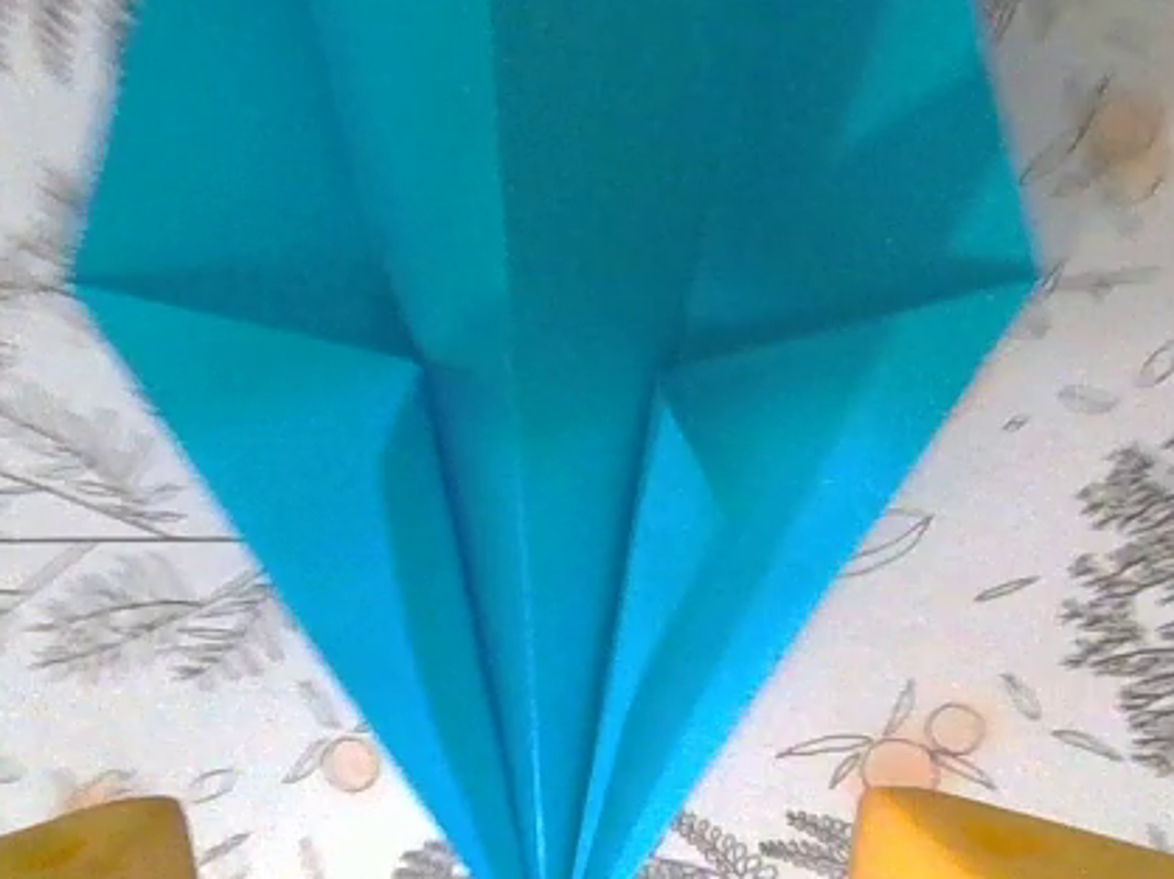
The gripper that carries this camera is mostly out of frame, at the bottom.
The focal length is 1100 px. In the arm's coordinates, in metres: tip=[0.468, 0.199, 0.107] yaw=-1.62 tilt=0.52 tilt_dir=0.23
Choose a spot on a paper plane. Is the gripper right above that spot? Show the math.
Paper plane: pixel (546, 318)
Spot straight below the gripper: (593, 701)
Offset right in the picture ≈ -0.005 m
Offset up in the picture ≈ 0.056 m
Picture right, in the arm's axes = (cos(yaw), sin(yaw)) = (cos(-1.62), sin(-1.62)) = (-0.049, -0.999)
Picture up, in the arm's axes = (-sin(yaw), cos(yaw)) = (0.999, -0.049)
Move = offset right × picture right + offset up × picture up = -0.005 × (-0.049, -0.999) + 0.056 × (0.999, -0.049) = (0.056, 0.002) m
Goal = tip + move = (0.468, 0.199) + (0.056, 0.002) = (0.524, 0.201) m
Distance to move = √(0.056² + 0.002²) = 0.056 m
Lined up (within 0.02 m)? 0.056 ≥ 0.02, so no
